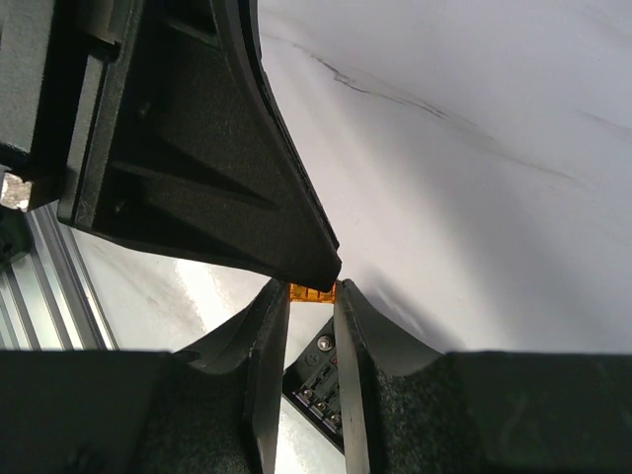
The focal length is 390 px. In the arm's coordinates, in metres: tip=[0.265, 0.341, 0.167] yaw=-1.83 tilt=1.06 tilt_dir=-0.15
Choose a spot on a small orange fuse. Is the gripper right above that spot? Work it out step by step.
Small orange fuse: at (299, 293)
Going straight down, the gripper lands at: (304, 286)
Gap right in the image: about 0.001 m
Gap up in the image: about -0.003 m
Image right, in the arm's axes = (cos(yaw), sin(yaw)) = (cos(-1.83), sin(-1.83)) = (-0.256, -0.967)
Image up, in the arm's axes = (-sin(yaw), cos(yaw)) = (0.967, -0.256)
Move = gap right * image right + gap up * image up = 0.001 * (-0.256, -0.967) + (-0.003) * (0.967, -0.256) = (-0.003, 0.000) m
Goal = tip + move = (0.265, 0.341) + (-0.003, 0.000) = (0.262, 0.341) m
Length of the move = sqrt((-0.003)^2 + 0.000^2) = 0.003 m
Lined up (within 0.02 m)? 0.003 < 0.02, so yes
